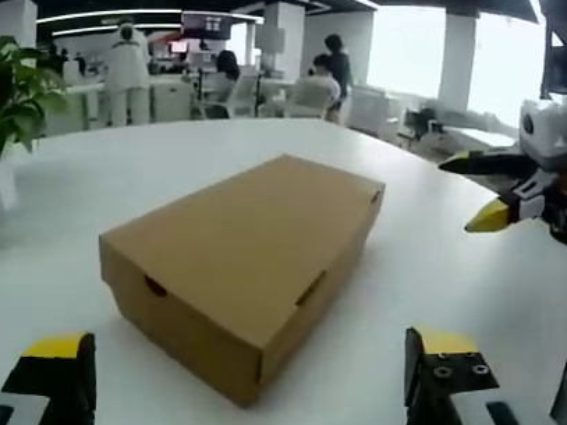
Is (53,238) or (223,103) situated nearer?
(53,238)

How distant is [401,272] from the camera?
0.358m

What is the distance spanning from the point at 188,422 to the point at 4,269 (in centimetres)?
29.4

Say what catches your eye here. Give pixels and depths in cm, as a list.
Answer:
- brown cardboard shoe box [247,252]: 20.8 cm

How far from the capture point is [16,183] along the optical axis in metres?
0.428

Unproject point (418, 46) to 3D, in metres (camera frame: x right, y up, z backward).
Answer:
(2.547, 2.922, -4.329)

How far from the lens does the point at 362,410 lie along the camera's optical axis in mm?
190

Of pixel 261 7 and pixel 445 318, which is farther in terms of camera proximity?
pixel 261 7

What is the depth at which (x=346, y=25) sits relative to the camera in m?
5.416

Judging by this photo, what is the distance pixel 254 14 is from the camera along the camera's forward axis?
234.58 inches

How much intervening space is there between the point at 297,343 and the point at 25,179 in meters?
0.631

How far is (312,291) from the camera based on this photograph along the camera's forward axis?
186 millimetres

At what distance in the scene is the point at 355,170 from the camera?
2.274 ft

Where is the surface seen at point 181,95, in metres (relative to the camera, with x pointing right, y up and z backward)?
(-1.068, 1.266, -2.868)

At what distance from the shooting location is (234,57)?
9.081ft

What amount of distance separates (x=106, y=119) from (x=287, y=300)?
3.254m

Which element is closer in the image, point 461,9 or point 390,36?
point 461,9

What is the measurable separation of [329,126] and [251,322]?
1.102 meters
